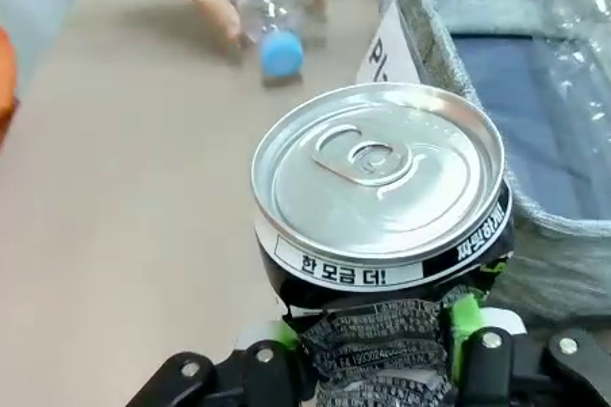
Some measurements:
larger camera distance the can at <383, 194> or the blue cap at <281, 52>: blue cap
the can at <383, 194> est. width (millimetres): 54
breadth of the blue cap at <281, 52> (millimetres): 32
